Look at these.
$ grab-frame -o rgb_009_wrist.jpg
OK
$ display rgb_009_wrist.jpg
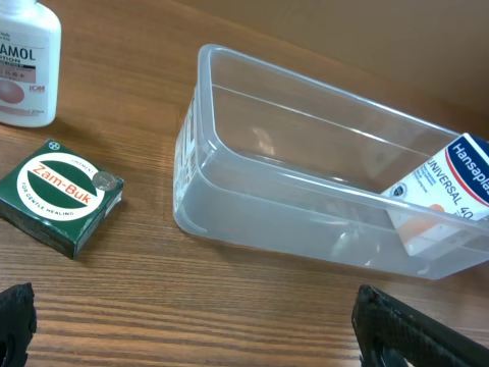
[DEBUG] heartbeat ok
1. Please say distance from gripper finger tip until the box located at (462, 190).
~34.2 cm
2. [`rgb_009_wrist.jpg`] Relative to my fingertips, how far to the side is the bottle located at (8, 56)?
left 12.6 cm
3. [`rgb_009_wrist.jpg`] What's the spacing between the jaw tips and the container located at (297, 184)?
~13.3 cm
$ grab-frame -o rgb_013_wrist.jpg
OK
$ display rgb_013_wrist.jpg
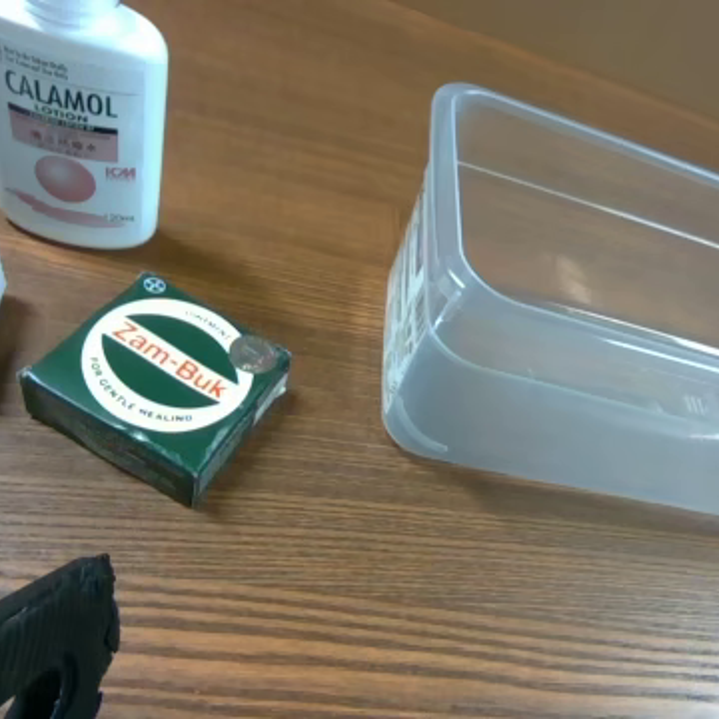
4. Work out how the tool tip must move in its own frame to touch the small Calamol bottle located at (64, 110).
left 12.6 cm, up 5.2 cm and forward 16.5 cm
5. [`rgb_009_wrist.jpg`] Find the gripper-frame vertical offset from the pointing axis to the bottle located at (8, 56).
up 5.2 cm
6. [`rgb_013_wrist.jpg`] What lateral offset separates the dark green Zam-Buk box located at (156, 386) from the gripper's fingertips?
left 9.1 cm
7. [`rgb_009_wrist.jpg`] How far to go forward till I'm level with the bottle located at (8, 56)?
~16.5 cm
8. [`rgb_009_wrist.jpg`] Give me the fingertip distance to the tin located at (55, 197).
~15.3 cm
